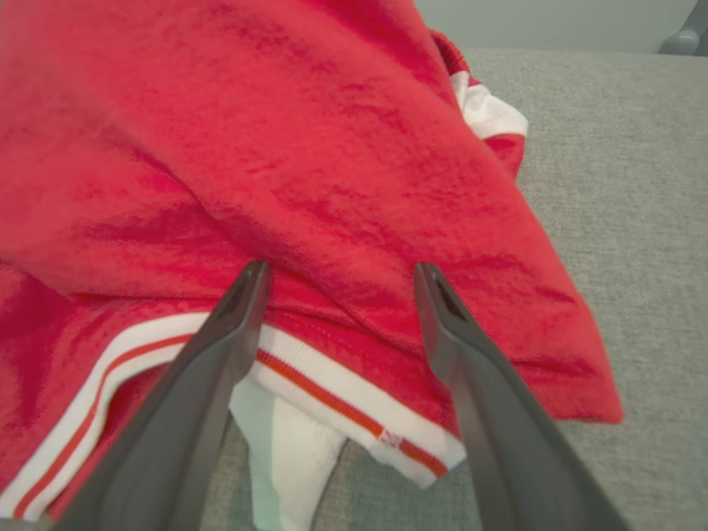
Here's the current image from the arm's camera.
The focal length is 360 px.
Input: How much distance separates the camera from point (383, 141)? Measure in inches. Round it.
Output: Looks like 4 inches.
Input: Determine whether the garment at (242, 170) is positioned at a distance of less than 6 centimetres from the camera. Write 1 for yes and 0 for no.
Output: 0
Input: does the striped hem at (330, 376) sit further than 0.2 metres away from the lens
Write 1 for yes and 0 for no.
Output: 0
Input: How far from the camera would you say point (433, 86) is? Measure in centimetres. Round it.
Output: I'd say 10 centimetres.
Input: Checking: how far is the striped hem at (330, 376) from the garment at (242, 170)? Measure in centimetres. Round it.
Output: I get 6 centimetres.
